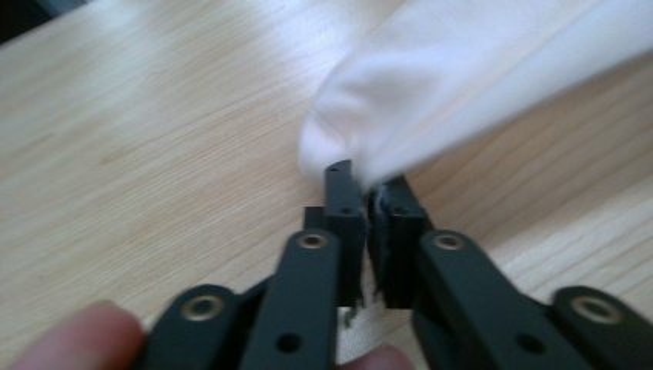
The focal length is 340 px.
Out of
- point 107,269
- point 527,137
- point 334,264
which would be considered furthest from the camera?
point 107,269

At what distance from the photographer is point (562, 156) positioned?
120 mm

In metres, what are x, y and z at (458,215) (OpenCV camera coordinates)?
(0.047, 0.011, 0.119)

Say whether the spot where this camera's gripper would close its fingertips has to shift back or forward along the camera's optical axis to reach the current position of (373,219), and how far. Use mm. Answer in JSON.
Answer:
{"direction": "back", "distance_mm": 21}

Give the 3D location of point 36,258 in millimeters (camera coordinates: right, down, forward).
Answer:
(-143, 36, 164)

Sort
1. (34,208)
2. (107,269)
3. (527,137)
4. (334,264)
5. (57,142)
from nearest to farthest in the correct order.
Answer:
(334,264) < (527,137) < (107,269) < (34,208) < (57,142)

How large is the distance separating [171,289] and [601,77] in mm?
192

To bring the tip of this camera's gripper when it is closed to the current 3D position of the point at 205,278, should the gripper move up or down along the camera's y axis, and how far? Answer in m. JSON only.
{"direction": "down", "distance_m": 0.029}

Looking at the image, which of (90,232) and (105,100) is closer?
(90,232)

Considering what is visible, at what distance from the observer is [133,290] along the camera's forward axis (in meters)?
0.139

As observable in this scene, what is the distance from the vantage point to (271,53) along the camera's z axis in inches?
7.89

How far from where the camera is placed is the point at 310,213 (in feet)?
0.304

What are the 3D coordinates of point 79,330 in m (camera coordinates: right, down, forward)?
(-0.037, 0.022, 0.049)

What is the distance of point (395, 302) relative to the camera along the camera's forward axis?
8.4 centimetres

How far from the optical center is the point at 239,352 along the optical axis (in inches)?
2.39

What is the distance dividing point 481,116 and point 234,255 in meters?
0.103

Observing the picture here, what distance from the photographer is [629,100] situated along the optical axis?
12.4 centimetres

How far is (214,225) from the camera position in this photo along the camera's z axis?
14.5cm

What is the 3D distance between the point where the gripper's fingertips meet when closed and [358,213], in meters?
0.035

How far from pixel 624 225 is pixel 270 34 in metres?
0.200

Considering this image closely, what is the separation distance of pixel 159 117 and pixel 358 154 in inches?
5.50

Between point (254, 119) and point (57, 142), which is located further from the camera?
point (57, 142)

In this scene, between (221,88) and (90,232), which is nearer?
(90,232)

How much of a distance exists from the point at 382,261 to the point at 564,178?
3.16 inches

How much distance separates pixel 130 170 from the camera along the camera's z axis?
179 mm

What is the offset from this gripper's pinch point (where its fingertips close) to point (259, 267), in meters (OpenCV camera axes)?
(-0.035, 0.024, 0.015)

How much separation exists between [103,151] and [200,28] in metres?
0.112
